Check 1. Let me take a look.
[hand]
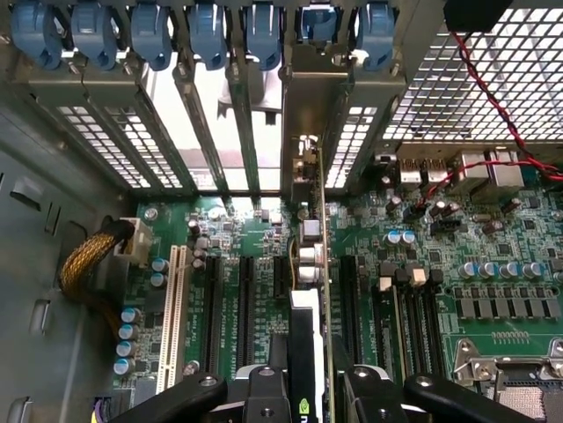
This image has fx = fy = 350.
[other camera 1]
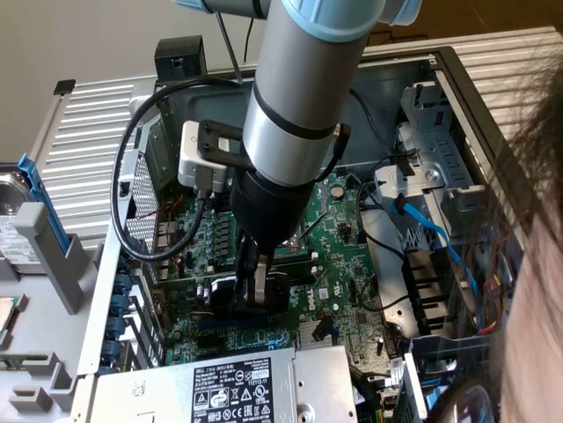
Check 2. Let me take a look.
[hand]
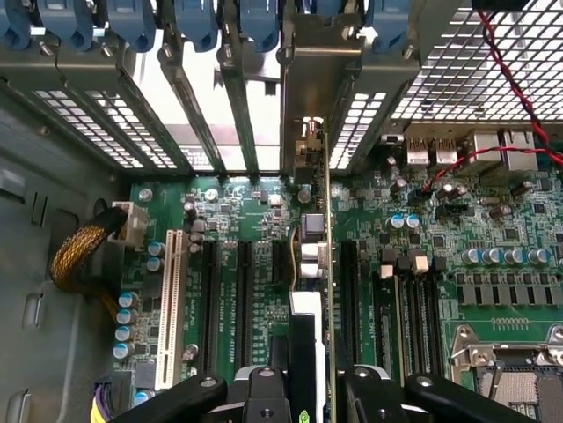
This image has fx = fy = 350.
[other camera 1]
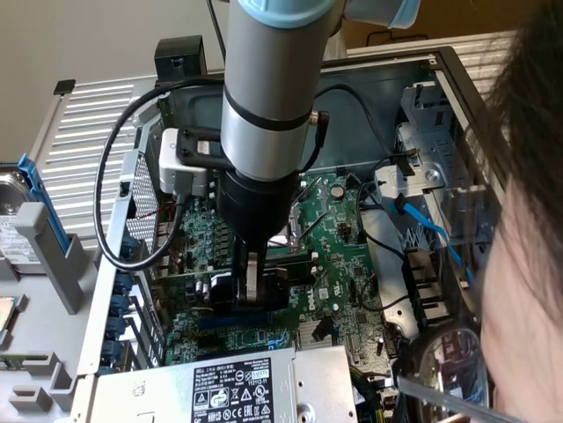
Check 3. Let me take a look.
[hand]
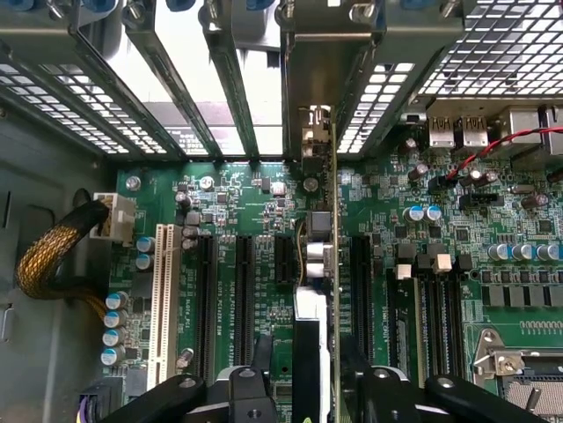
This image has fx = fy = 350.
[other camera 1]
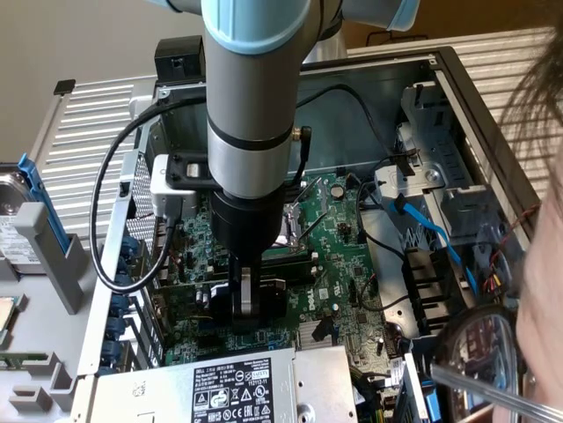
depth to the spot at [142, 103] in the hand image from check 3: 134 millimeters
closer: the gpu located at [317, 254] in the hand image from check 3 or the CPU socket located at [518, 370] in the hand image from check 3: the gpu
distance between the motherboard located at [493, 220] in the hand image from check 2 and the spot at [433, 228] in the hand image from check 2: 39 millimeters
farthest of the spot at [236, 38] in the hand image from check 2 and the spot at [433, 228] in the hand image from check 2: the spot at [433, 228] in the hand image from check 2
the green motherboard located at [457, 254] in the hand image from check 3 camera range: 171 millimeters
